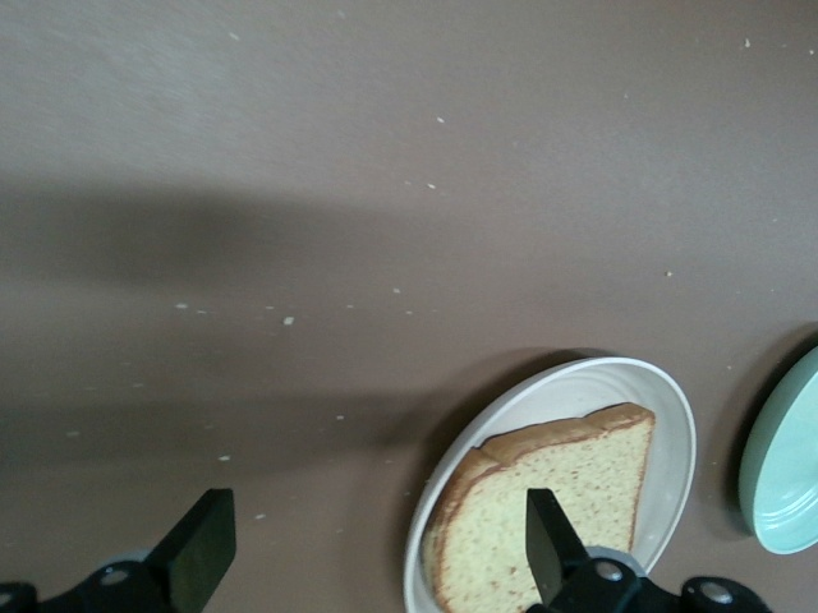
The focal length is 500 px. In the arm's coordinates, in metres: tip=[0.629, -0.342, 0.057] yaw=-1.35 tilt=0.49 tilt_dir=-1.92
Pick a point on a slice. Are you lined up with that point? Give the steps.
Slice: pixel (589, 459)
Going straight down, the gripper lands at: (327, 405)
Gap right in the image ≈ 0.139 m
Gap up in the image ≈ -0.060 m
Image right, in the arm's axes = (cos(yaw), sin(yaw)) = (cos(-1.35), sin(-1.35)) = (0.219, -0.976)
Image up, in the arm's axes = (-sin(yaw), cos(yaw)) = (0.976, 0.219)
Move = gap right · image right + gap up · image up = 0.139 · (0.219, -0.976) + (-0.060) · (0.976, 0.219) = (-0.028, -0.149) m
Goal = tip + move = (0.629, -0.342) + (-0.028, -0.149) = (0.601, -0.491) m
Distance to move = √((-0.028)² + (-0.149)²) = 0.152 m
Lined up (within 0.02 m)? 0.152 ≥ 0.02, so no
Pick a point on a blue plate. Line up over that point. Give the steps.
Blue plate: pixel (780, 462)
Going straight down, the gripper lands at: (327, 405)
Gap right in the image ≈ 0.367 m
Gap up in the image ≈ -0.147 m
Image right, in the arm's axes = (cos(yaw), sin(yaw)) = (cos(-1.35), sin(-1.35)) = (0.219, -0.976)
Image up, in the arm's axes = (-sin(yaw), cos(yaw)) = (0.976, 0.219)
Move = gap right · image right + gap up · image up = 0.367 · (0.219, -0.976) + (-0.147) · (0.976, 0.219) = (-0.063, -0.390) m
Goal = tip + move = (0.629, -0.342) + (-0.063, -0.390) = (0.566, -0.732) m
Distance to move = √((-0.063)² + (-0.390)²) = 0.395 m
Lined up to begin with (within 0.02 m)? 0.395 ≥ 0.02, so no
